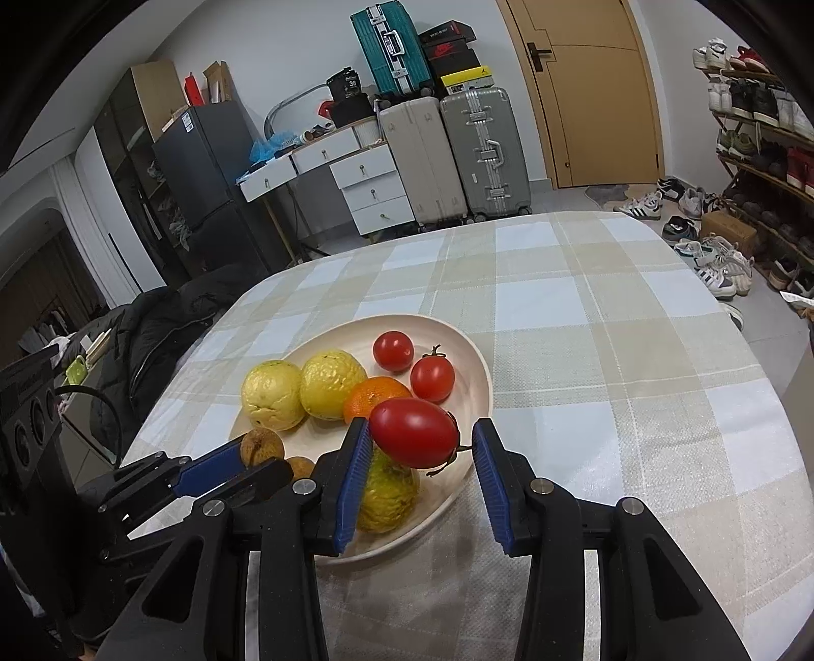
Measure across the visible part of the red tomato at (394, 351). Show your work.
Actual size ≈ 3.0 cm
Endpoints: (373, 351), (413, 351)
Apparent size = 413 - 373 = 40 px
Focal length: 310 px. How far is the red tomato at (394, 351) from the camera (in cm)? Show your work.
Depth = focal length * actual size / apparent size = 310 * 3.0 / 40 = 23.2 cm
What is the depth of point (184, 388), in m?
0.35
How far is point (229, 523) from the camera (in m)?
0.06
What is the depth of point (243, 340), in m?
0.39
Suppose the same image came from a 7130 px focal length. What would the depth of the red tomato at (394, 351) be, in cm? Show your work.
Depth = focal length * actual size / apparent size = 7130 * 3.0 / 40 = 534.8 cm
